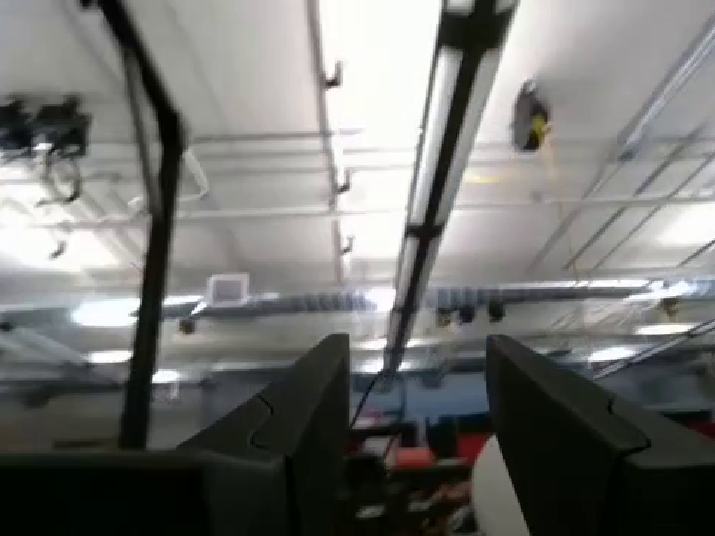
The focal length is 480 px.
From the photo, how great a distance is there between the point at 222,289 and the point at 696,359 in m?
5.265

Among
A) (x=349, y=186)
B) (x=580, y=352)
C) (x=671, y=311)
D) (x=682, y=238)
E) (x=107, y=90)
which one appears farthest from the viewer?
(x=580, y=352)

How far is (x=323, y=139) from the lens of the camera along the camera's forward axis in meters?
2.870

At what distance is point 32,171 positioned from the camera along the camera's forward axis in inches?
122.45

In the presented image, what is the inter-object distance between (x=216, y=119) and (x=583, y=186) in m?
2.477

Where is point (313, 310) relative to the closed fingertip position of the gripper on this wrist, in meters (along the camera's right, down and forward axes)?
(-0.440, 0.397, 4.602)

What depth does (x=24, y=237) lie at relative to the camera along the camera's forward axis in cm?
366.7

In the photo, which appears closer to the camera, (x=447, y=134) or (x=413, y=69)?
(x=447, y=134)

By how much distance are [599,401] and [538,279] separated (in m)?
4.785

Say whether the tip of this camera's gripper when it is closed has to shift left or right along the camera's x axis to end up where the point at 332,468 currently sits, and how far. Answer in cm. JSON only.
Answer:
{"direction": "left", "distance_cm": 1.7}

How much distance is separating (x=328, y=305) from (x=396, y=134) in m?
2.224

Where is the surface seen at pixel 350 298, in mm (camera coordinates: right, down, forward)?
(-60, 292, 4576)

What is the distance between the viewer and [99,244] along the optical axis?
380.1 centimetres

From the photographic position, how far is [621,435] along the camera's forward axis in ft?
0.197

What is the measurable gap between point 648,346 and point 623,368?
0.397m

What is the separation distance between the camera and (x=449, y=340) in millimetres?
5148

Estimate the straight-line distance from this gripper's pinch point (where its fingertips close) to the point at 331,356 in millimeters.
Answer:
25

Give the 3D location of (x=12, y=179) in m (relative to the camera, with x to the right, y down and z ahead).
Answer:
(-2.253, -0.579, 3.157)

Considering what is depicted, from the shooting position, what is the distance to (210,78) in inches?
97.04

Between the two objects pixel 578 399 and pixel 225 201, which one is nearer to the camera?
pixel 578 399

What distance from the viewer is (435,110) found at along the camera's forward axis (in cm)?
168.7

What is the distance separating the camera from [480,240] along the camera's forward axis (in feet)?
12.808

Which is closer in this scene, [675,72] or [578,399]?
[578,399]

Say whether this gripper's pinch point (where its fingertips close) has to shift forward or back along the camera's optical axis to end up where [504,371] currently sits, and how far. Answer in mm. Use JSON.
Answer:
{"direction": "back", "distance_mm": 17}

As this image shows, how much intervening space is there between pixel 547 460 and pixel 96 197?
3837 mm

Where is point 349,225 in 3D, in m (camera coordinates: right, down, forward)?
(-0.060, -0.326, 3.711)

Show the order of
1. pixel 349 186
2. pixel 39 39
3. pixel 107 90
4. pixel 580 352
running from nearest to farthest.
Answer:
pixel 39 39
pixel 107 90
pixel 349 186
pixel 580 352
